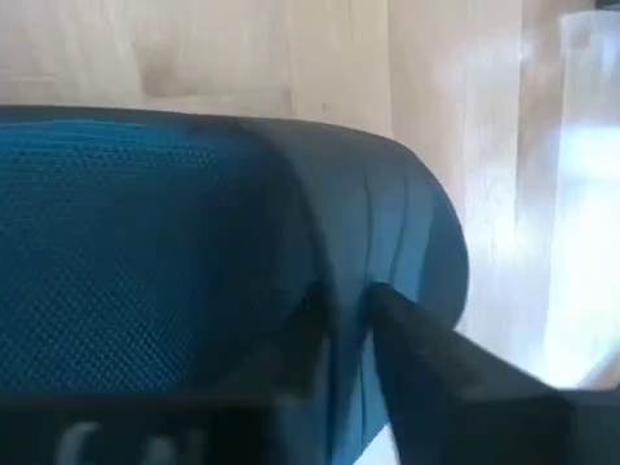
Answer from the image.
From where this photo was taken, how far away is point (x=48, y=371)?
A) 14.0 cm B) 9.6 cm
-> B
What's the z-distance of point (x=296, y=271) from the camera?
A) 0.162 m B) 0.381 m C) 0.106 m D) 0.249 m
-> C
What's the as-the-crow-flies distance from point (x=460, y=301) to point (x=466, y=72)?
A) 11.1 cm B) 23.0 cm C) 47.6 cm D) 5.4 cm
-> A
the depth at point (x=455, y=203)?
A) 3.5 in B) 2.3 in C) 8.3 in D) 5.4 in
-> C
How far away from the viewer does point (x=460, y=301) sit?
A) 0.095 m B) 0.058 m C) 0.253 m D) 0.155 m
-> D
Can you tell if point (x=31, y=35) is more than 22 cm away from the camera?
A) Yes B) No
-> B
